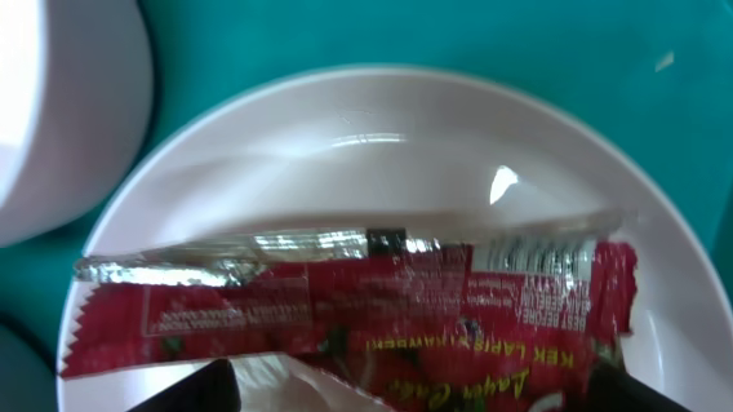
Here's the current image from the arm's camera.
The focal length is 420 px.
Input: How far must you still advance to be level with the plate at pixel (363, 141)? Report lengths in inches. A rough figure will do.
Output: 2in.
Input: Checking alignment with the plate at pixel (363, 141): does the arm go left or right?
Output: Left.
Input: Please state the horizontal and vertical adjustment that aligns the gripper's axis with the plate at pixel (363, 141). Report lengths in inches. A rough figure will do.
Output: 1in to the left, then 2in up.
